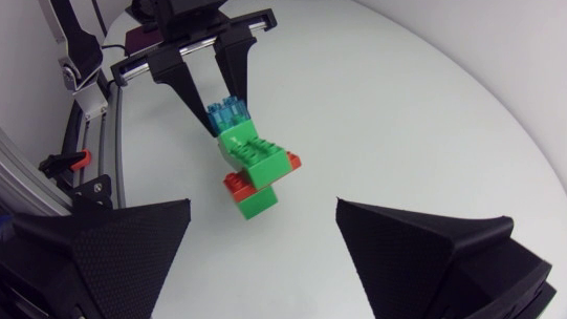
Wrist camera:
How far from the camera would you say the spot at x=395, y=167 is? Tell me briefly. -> Depth: 328mm.
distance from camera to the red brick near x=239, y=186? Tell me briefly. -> The depth is 183mm.
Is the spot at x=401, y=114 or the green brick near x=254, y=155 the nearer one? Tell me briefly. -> the green brick near x=254, y=155
